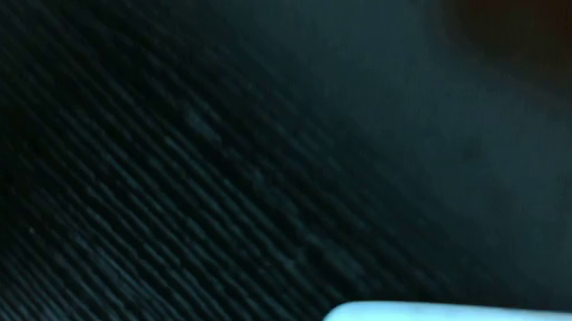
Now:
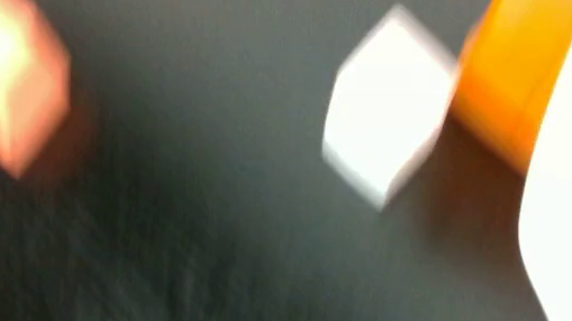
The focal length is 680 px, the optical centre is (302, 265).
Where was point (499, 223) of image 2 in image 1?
out of view
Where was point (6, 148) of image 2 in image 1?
out of view
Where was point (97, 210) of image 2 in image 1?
out of view
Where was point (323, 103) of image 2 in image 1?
out of view
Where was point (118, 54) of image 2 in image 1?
out of view
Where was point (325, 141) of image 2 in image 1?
out of view
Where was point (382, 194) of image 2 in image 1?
out of view
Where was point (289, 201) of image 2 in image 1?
out of view
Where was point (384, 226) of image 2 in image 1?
out of view
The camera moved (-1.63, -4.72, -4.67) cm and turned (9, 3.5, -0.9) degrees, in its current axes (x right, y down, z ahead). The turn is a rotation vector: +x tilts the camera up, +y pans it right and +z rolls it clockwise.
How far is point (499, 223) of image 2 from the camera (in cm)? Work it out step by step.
Match in image 1: out of view, so can't triangulate
Depth by eye ~ 28.4 cm
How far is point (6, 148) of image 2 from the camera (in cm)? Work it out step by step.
Match in image 1: out of view, so can't triangulate
Depth by eye ~ 29.1 cm
